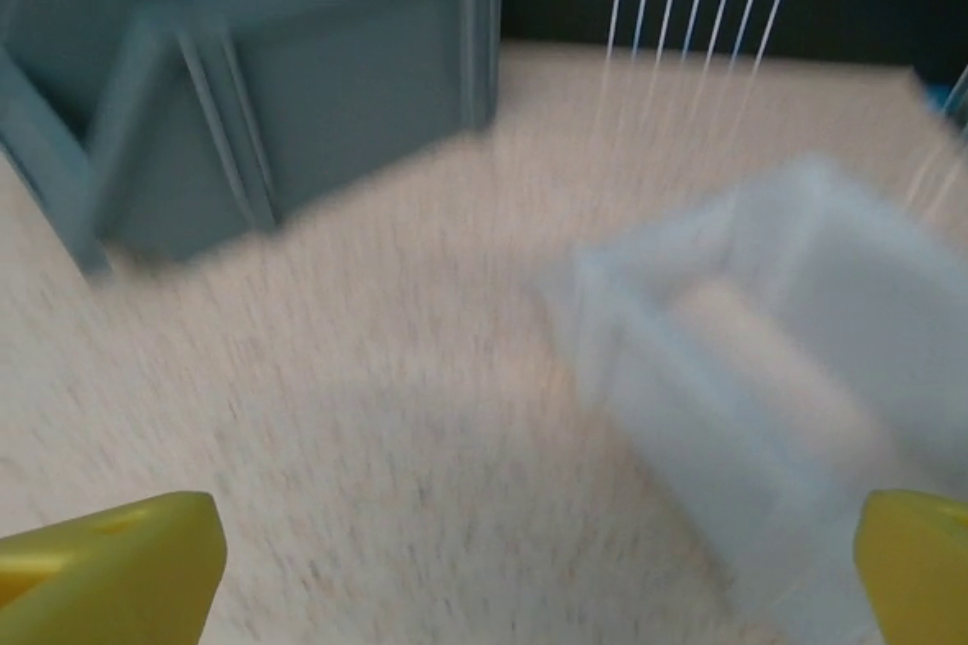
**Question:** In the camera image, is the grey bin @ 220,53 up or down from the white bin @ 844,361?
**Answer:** up

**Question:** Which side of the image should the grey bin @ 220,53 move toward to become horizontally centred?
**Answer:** right

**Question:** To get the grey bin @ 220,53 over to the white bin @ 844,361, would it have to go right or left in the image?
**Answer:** right

